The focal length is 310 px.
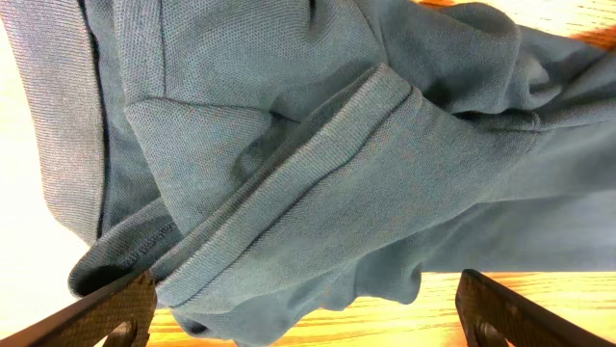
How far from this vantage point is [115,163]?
0.175 m

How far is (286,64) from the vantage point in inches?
5.73

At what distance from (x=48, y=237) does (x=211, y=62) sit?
166 millimetres

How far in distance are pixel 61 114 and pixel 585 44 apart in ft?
1.015

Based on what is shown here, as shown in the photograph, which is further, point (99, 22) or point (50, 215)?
point (50, 215)

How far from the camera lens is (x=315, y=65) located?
15.2 centimetres

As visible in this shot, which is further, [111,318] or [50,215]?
[50,215]

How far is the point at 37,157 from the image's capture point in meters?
0.172

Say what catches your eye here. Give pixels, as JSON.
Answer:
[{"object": "blue garment", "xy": [289, 164]}]

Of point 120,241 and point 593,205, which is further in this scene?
point 593,205

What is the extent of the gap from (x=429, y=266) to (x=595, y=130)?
0.156 m

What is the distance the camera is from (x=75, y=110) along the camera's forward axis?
0.159 m

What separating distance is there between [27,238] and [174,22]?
6.89 inches

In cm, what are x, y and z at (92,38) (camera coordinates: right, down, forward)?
(-10.4, -6.5, 14.9)

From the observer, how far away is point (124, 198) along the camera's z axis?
18.1 centimetres

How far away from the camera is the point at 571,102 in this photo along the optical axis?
210mm

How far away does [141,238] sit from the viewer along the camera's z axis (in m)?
0.169

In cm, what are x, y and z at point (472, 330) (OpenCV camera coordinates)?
(4.6, 4.4, 8.7)
